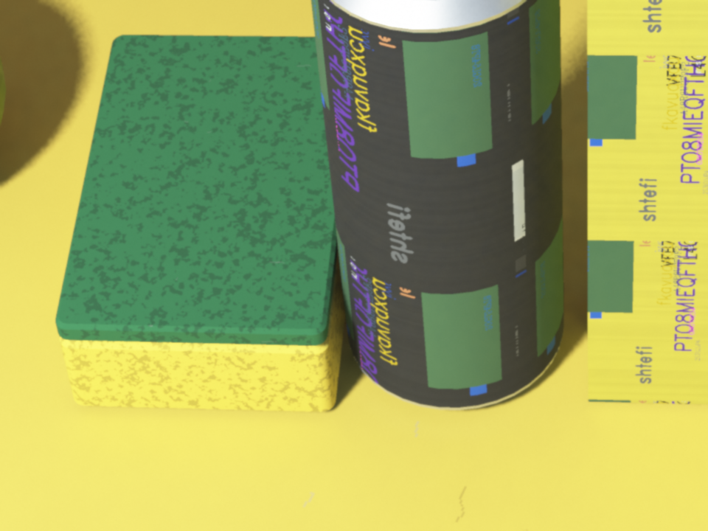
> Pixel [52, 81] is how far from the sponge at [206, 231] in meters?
0.104 meters
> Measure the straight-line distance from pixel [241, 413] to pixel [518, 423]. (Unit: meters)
0.067 meters
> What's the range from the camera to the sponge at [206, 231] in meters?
0.633 meters
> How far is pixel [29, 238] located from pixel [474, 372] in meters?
0.132 meters
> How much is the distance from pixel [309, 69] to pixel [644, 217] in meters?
0.122 meters
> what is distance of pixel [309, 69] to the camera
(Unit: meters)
0.667 meters
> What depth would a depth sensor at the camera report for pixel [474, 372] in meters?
0.617 meters
